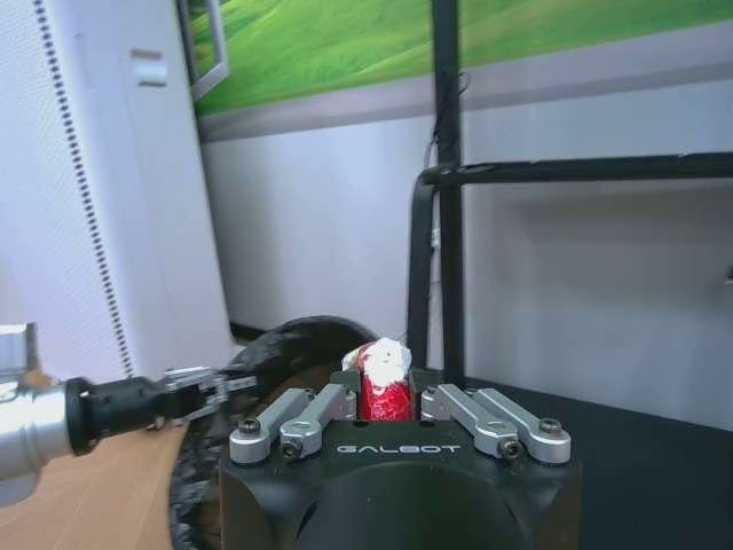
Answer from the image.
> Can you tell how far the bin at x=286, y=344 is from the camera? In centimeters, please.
Looks like 45.4 cm.
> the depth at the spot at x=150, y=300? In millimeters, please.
About 1037 mm from the camera.
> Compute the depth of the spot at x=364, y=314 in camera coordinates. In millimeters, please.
The camera is 1268 mm from the spot at x=364, y=314.
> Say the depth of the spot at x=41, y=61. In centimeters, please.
Depth: 86.7 cm.
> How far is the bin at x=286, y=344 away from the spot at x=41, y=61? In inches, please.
Somewhere around 33.1 in.
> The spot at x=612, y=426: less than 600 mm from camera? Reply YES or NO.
NO
